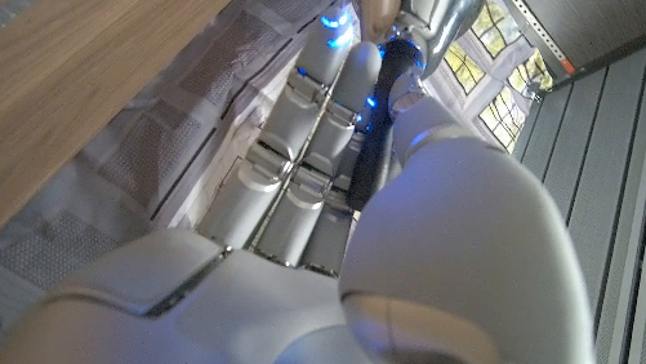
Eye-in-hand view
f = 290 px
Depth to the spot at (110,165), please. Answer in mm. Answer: 529 millimeters
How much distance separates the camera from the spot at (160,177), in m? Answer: 0.523 meters
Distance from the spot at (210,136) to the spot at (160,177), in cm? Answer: 10.9 centimeters
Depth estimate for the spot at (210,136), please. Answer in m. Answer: 0.554 meters
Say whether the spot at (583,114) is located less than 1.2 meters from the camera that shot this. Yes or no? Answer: no
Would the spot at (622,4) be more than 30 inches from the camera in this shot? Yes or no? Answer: yes
